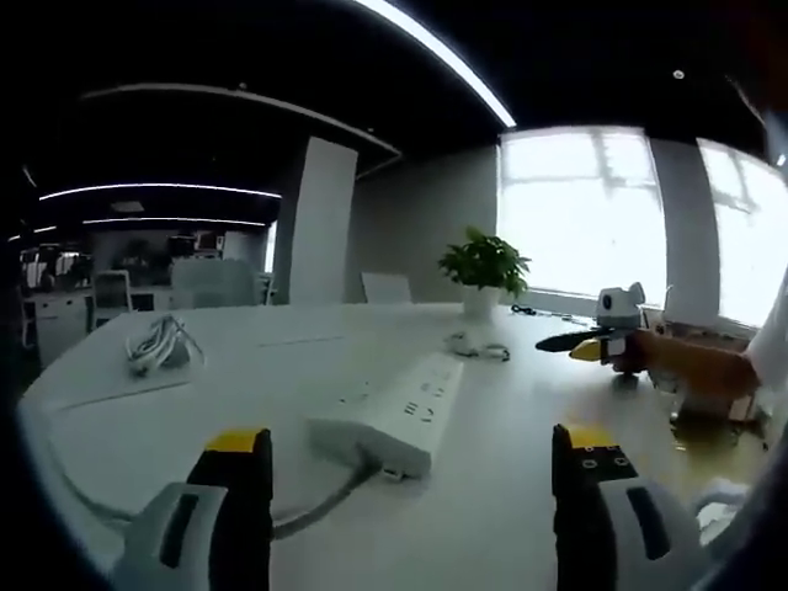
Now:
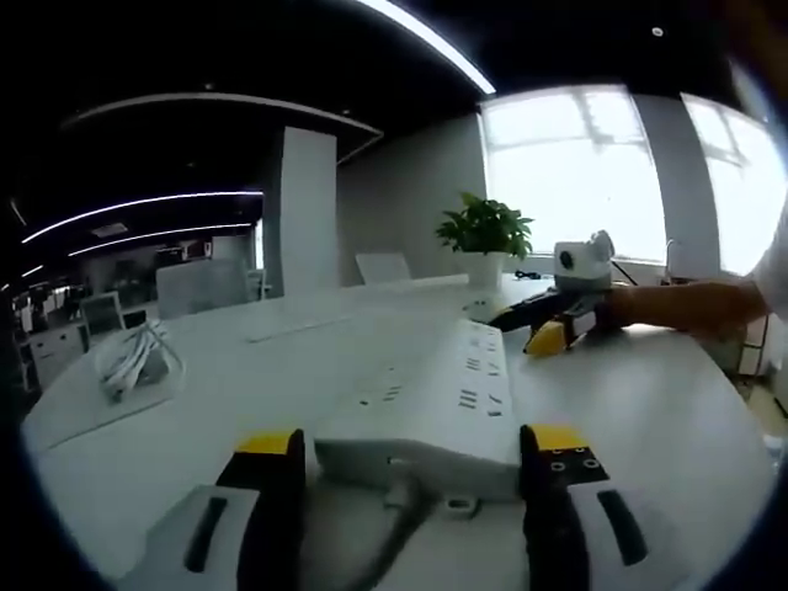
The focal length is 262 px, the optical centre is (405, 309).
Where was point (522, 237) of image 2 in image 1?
[518, 275]
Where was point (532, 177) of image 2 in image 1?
[542, 214]
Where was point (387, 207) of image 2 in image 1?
[398, 228]
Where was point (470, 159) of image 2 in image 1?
[484, 190]
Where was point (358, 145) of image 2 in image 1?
[378, 163]
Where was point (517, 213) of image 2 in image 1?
[516, 252]
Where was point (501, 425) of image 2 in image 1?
[428, 428]
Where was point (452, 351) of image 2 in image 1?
[413, 375]
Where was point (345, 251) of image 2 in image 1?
[352, 268]
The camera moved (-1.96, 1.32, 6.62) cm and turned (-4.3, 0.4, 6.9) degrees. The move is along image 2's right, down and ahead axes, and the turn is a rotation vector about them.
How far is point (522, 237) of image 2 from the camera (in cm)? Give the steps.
Same point in image 1: (518, 275)
Lens distortion: too large to triangulate
Depth by eye ≈ 88.8 cm
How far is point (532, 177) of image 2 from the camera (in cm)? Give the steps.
Same point in image 1: (542, 214)
Lens distortion: too large to triangulate
Depth by eye ≈ 203.5 cm
